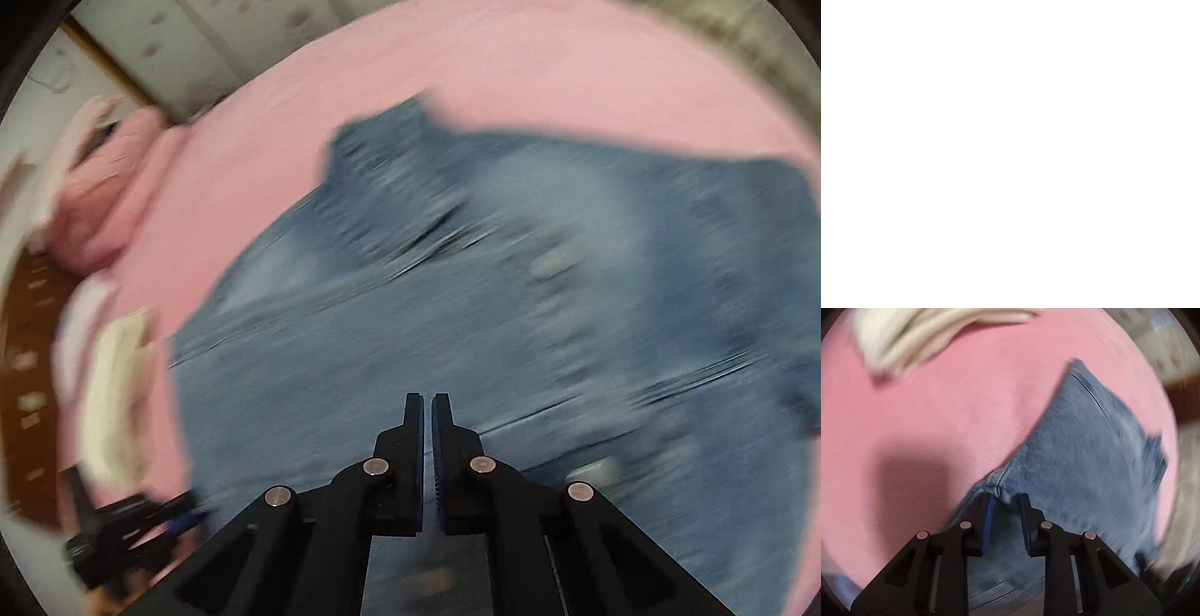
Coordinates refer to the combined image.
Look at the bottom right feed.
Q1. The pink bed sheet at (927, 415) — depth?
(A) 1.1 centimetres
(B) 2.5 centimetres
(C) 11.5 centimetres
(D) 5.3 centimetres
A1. C

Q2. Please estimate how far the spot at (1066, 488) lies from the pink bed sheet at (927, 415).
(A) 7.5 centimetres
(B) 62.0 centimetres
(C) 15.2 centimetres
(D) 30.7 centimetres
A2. C

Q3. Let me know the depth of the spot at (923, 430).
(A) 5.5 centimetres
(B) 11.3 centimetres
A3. B

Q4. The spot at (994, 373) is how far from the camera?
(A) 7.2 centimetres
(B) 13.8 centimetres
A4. B

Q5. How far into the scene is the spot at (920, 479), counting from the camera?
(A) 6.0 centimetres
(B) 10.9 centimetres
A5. B

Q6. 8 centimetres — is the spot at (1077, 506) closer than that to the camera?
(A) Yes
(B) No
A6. B

